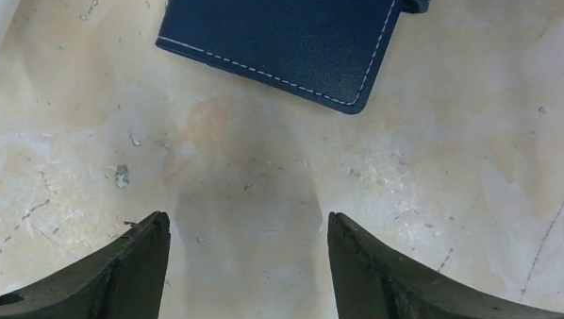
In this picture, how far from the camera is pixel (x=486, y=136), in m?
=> About 0.167m.
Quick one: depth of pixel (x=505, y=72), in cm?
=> About 16.5cm.
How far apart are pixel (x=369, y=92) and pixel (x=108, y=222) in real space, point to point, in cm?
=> About 11.0cm.
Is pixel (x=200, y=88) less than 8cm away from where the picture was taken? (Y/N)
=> N.
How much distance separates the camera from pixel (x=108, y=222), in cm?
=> About 15.6cm.
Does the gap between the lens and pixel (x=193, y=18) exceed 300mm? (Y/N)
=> N.
